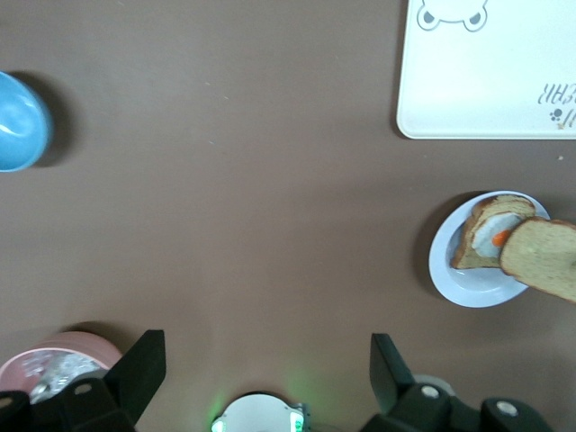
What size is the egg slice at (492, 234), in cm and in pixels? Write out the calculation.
True span ≈ 8.5 cm
Edge pixels: (479, 255), (507, 212)
Apparent span = √((507 - 479)² + (255 - 212)²) = 51 px
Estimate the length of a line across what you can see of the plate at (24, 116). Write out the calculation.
True span ≈ 11.1 cm
Edge pixels: (26, 85), (26, 167)
Apparent span = 167 - 85 = 82 px
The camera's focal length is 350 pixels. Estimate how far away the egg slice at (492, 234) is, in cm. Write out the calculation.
Depth = focal length · true span / apparent span = 350 · 8.5 / 51 = 58.3 cm
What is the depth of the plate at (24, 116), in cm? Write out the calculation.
Depth = focal length · true span / apparent span = 350 · 11.1 / 82 = 47.4 cm
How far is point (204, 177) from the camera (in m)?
0.553
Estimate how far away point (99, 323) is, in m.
0.626
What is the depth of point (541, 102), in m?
0.549
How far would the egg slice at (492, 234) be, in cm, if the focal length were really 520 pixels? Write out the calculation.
Depth = focal length · true span / apparent span = 520 · 8.5 / 51 = 86.7 cm
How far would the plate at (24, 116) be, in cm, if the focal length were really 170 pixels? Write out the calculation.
Depth = focal length · true span / apparent span = 170 · 11.1 / 82 = 23.0 cm
